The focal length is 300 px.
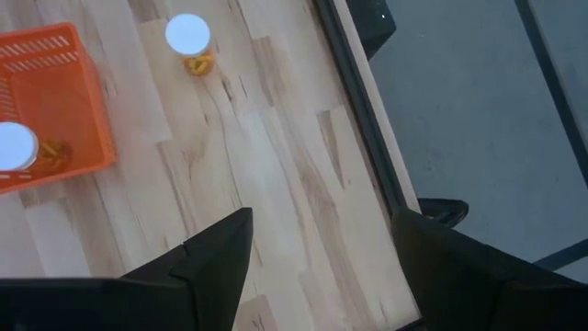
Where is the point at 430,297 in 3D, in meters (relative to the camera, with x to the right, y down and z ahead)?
(0.037, 0.036, 0.081)

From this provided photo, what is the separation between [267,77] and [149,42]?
0.151m

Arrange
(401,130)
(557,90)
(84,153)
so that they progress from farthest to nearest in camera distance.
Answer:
1. (557,90)
2. (401,130)
3. (84,153)

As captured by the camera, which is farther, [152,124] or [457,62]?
[457,62]

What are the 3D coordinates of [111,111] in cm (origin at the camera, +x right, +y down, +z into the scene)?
(-21.8, -6.6, 35.2)

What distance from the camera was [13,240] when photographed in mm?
326

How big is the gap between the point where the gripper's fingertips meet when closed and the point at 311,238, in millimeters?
274

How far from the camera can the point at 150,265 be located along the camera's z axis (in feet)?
0.211

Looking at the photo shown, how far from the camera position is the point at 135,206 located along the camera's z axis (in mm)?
347

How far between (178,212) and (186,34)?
0.199 m

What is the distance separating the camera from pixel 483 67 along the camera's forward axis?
1.377m

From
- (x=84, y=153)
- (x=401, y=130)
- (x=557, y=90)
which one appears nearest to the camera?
(x=84, y=153)

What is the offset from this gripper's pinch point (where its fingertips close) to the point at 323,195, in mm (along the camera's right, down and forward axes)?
(26, 17, 271)

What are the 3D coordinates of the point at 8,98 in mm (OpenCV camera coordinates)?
(-317, -76, 327)

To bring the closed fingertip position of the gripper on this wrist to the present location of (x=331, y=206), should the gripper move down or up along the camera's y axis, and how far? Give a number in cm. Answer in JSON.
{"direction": "down", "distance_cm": 3.1}

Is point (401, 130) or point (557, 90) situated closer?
point (401, 130)

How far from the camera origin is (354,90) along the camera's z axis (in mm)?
385

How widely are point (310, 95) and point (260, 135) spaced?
0.276 ft

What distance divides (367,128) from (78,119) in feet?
1.143

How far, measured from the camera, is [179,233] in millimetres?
352

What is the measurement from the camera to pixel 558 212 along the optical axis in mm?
1364

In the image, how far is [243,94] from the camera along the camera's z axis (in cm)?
37.6

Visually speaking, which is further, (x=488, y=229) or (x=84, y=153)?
(x=488, y=229)

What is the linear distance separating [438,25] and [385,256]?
1.357 metres

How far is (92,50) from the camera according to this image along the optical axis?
0.354 m

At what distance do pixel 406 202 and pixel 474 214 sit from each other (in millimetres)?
1139

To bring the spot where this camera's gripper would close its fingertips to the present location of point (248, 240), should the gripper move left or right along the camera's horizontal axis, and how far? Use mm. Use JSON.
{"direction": "left", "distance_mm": 26}
